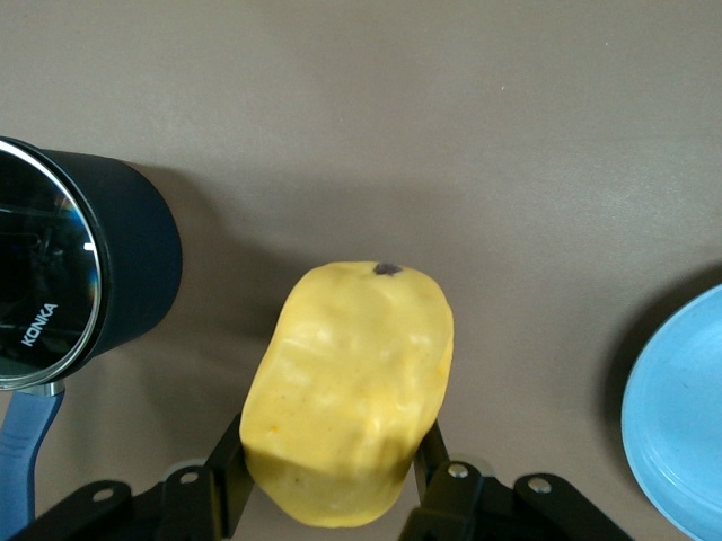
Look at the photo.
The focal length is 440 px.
the pot located at (107, 277) vs the surface at (267, 201), which is further away Answer: the surface at (267, 201)
At what distance from the camera does the surface at (291, 354) appear? Answer: 13 cm
Estimate depth: the surface at (199, 360). Answer: 37 cm
Depth estimate for the surface at (439, 258), please. Answer: 31 cm
Report the depth value at the surface at (138, 459). Answer: 40 cm
Estimate the camera's range to the surface at (543, 333). Answer: 30 cm
Can you measure the pot located at (107, 277) to the surface at (267, 201)? Answer: 12 cm
What's the camera's distance to the surface at (688, 210)? Answer: 27 cm
